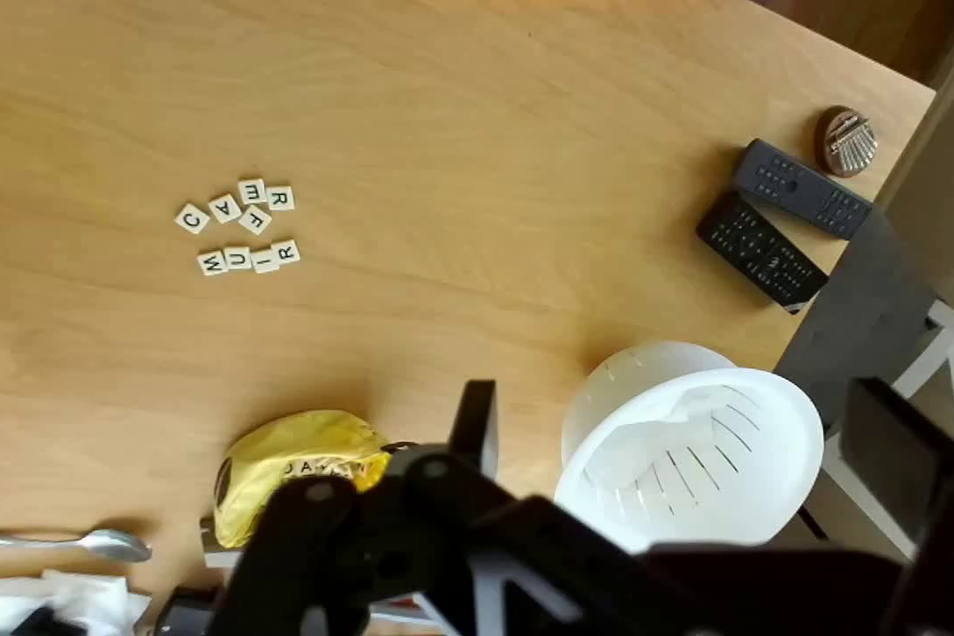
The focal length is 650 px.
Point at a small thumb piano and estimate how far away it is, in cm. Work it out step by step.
Position in the image: (847, 143)
Opposite edges: (847, 107), (847, 177)
Apparent span = 177 - 107 = 70 px
Real span ≈ 6.4 cm
Depth = focal length · real span / apparent span = 650 · 6.4 / 70 = 59.4 cm
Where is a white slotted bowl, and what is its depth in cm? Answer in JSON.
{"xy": [741, 495], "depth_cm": 67.3}
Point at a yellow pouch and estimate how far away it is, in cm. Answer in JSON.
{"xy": [288, 434], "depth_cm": 60.9}
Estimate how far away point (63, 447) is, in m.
0.598
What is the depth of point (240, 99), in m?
0.490
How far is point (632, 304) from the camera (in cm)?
66.5
